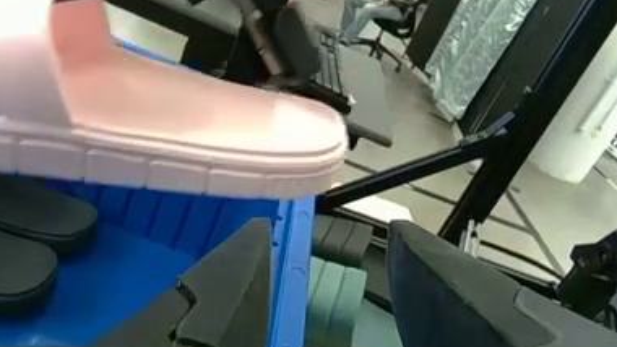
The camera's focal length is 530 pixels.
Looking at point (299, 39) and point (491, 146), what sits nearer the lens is point (299, 39).
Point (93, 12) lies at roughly 245 mm from the camera.
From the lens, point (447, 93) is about 3807 mm away.
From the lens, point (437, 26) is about 4144 mm away.
